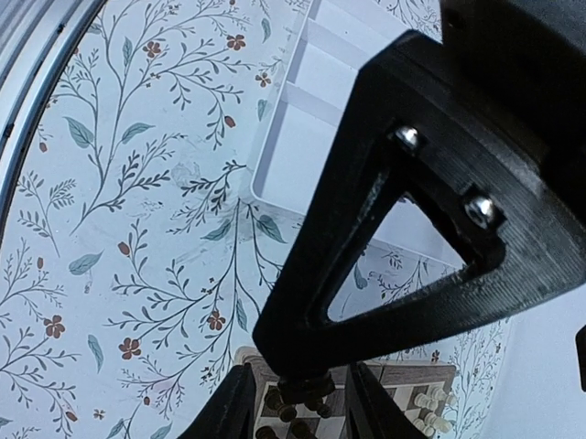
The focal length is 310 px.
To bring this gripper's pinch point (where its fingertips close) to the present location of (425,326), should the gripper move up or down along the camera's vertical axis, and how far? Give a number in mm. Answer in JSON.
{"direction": "up", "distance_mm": 31}

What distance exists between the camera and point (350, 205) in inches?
2.70

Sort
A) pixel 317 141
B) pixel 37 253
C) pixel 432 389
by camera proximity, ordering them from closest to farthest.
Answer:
pixel 37 253, pixel 317 141, pixel 432 389

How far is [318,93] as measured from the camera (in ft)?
0.942

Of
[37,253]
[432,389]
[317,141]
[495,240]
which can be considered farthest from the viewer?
[432,389]

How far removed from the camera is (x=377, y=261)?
0.309m

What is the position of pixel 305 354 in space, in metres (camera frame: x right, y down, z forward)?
(0.003, 0.032, 0.069)

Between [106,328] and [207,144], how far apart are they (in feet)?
0.544

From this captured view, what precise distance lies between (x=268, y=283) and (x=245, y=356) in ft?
0.208

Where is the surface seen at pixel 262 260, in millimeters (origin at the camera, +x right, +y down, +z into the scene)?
(-26, 35, 255)

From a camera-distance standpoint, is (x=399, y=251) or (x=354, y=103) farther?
(x=399, y=251)

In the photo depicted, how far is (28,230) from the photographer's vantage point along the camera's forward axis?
173 millimetres

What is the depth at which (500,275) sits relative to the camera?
0.157ft

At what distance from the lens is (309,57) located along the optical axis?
28.5 centimetres

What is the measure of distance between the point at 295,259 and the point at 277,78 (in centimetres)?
24.1

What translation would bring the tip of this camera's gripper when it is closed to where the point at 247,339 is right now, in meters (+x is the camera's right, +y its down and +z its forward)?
(-0.040, 0.050, 0.151)

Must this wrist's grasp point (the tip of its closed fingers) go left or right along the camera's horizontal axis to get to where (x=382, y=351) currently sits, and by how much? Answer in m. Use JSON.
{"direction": "right", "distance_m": 0.017}

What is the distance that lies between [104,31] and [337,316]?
336mm

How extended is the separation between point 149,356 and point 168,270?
71mm

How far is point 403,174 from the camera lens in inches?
2.85

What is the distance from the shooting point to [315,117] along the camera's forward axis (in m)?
0.284

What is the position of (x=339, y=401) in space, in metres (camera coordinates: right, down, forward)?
(0.041, 0.169, 0.251)

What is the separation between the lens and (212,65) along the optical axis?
0.244 meters

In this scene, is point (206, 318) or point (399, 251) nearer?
point (206, 318)

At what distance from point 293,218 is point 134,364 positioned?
0.178 metres

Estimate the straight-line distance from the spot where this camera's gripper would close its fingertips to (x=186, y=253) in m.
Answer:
0.161
